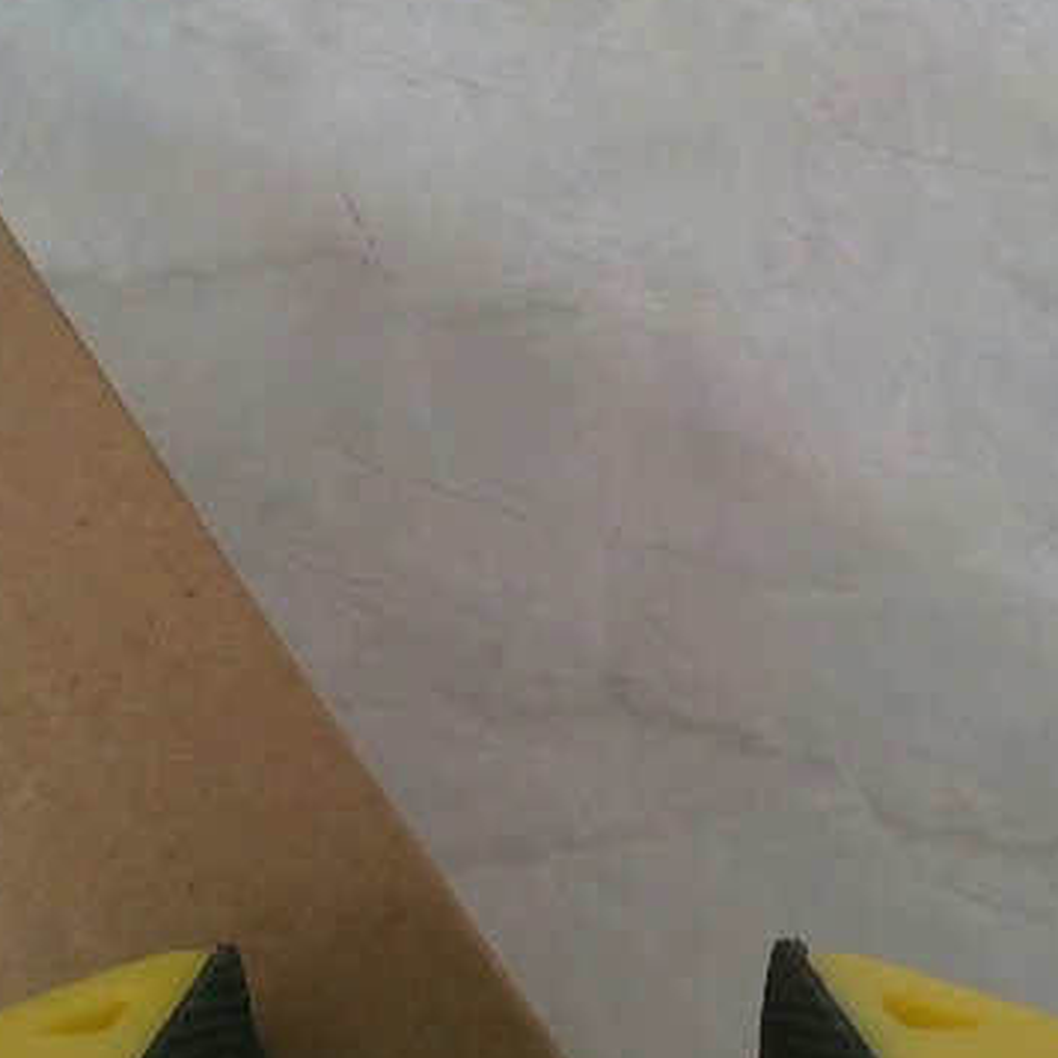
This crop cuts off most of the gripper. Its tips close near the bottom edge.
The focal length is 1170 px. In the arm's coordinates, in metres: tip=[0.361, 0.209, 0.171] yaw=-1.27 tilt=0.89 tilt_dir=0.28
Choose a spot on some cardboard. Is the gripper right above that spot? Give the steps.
Cardboard: at (16, 744)
Spot straight below the gripper: (506, 1021)
Offset right in the image: about -0.044 m
Offset up in the image: about 0.024 m
Image right, in the arm's axes = (cos(yaw), sin(yaw)) = (cos(-1.27), sin(-1.27)) = (0.296, -0.955)
Image up, in the arm's axes = (-sin(yaw), cos(yaw)) = (0.955, 0.296)
Move = offset right * image right + offset up * image up = -0.044 * (0.296, -0.955) + 0.024 * (0.955, 0.296) = (0.010, 0.049) m
Target = tip + move = (0.361, 0.209) + (0.010, 0.049) = (0.371, 0.258) m
Distance to move = sqrt(0.010^2 + 0.049^2) = 0.050 m
Lined up (within 0.02 m)? 0.050 >= 0.02, so no
